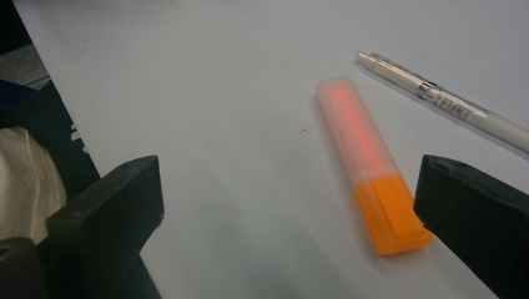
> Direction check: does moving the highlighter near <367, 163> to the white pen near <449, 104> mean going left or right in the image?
Right
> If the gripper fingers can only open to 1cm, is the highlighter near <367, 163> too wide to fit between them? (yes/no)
Yes
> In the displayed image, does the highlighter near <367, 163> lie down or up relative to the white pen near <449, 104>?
Down
